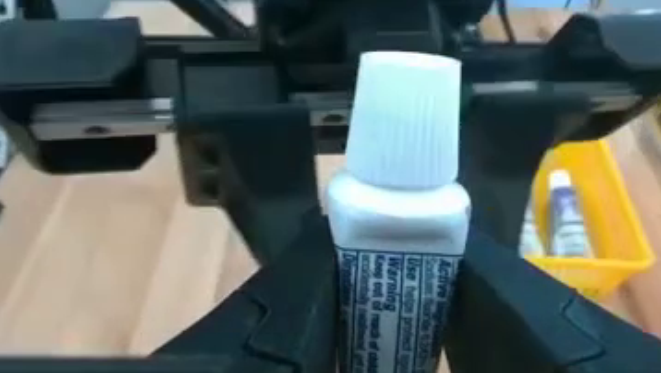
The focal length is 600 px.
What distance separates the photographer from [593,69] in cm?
15.9

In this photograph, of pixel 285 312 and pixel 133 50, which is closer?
pixel 285 312

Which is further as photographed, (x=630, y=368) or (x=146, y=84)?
(x=146, y=84)

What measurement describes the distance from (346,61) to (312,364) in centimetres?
9.5

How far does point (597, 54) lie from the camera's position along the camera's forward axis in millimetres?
153

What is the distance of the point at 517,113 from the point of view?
14.6cm

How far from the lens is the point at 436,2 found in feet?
0.50

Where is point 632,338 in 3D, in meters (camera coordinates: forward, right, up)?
(0.064, 0.032, -0.016)

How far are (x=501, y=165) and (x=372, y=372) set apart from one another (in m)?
0.07

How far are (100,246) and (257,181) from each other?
0.34 meters

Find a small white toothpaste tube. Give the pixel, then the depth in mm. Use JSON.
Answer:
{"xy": [392, 244], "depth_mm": 88}

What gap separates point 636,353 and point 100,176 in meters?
0.48

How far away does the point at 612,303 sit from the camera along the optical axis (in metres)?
0.41

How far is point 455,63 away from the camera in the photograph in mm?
90

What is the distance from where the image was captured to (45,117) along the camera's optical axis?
5.50 inches

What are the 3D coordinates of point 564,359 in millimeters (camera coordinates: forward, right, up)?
(61, 23, -17)

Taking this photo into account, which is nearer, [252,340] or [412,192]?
[252,340]

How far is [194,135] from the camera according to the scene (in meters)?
0.13
